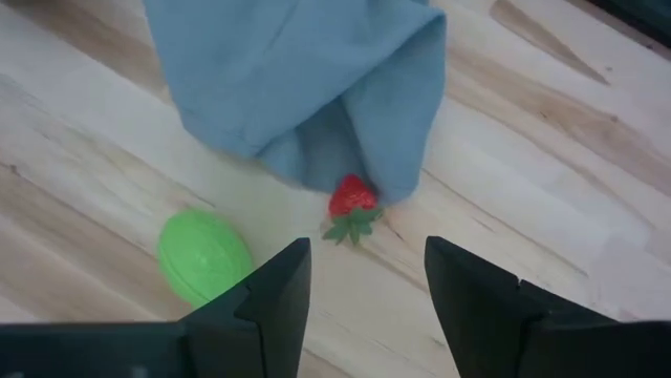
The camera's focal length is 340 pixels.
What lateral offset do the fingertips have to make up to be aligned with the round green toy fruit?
left: 8.6 centimetres
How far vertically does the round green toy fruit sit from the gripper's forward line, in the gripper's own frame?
down: 5.2 centimetres
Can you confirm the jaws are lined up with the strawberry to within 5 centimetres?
yes
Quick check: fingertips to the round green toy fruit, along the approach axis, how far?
approx. 7.3 centimetres
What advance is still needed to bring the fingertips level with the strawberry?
approx. 10.2 centimetres
